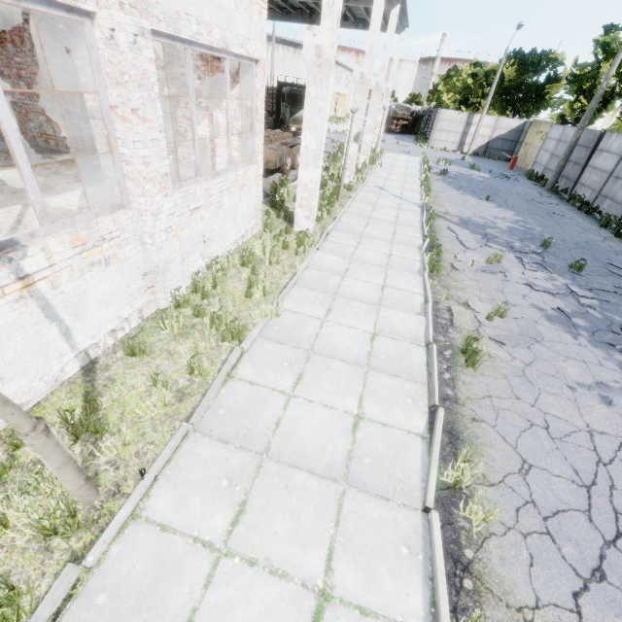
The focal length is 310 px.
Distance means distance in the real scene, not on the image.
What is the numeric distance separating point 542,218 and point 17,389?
62.8 feet

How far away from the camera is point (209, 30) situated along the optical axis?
5.30 meters

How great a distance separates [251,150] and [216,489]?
7805 millimetres

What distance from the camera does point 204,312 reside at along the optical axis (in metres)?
5.75

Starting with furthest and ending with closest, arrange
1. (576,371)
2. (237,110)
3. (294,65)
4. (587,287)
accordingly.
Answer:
1. (294,65)
2. (587,287)
3. (237,110)
4. (576,371)

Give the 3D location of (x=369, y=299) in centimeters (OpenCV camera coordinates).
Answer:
(132, -25, 700)

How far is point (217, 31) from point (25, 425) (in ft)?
21.7

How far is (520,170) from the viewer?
92.3 ft

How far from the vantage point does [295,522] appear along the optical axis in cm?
323

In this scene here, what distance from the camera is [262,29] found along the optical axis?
690 cm

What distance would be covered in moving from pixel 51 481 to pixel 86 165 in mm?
9002

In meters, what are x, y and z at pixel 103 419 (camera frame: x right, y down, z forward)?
(-2.62, 1.37, 3.92)

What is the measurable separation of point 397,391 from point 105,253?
4776 mm

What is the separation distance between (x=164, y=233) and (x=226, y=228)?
2538 millimetres

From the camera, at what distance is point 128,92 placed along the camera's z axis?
3.92 meters

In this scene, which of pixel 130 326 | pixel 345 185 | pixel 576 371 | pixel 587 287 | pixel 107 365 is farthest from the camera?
pixel 345 185

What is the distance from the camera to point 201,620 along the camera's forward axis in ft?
8.45

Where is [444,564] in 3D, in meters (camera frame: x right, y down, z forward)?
(1.33, 2.52, 3.09)

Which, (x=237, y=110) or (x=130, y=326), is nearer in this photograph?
(x=130, y=326)

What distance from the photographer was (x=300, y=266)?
7.61m

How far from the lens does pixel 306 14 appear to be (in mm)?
22422

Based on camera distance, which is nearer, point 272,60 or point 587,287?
point 587,287
